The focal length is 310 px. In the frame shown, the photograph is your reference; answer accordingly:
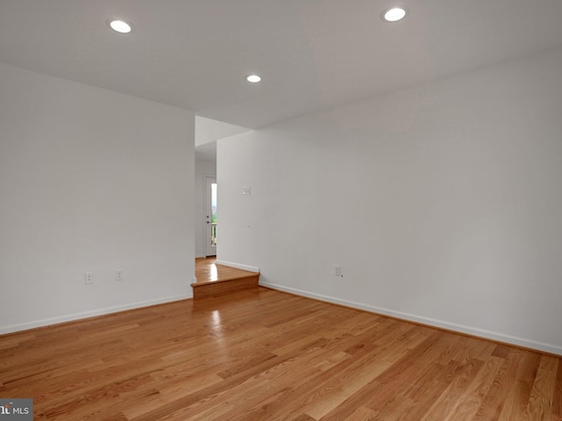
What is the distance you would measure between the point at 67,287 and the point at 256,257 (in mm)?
2640

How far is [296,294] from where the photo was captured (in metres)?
4.54

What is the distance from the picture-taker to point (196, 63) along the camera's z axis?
2.91 meters

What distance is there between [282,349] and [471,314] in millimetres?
1847

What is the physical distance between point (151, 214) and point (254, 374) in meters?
2.47

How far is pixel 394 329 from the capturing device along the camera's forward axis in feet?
10.4

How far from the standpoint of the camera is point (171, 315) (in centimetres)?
353

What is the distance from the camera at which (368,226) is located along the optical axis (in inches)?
148

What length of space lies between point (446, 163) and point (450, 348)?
5.74 feet

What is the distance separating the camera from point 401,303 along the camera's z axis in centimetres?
347

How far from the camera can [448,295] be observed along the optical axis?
314cm

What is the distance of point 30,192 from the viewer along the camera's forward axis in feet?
10.0

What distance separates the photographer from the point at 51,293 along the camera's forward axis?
125 inches

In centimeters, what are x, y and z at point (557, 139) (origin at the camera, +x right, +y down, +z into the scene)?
(228, -59, 258)

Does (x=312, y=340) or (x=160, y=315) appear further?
(x=160, y=315)

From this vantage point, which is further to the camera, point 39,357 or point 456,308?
point 456,308

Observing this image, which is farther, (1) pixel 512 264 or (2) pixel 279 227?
(2) pixel 279 227

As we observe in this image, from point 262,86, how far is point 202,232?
191 inches

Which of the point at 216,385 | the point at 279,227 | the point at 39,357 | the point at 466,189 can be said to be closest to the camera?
the point at 216,385

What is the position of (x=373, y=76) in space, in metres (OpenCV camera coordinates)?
(0.94, -1.37, 3.18)

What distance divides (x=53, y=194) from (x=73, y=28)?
1.66 meters

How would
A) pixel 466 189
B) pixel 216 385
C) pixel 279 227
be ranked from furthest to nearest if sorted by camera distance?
pixel 279 227 → pixel 466 189 → pixel 216 385

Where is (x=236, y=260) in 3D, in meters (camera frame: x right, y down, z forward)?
(-0.79, 0.89, 5.55)
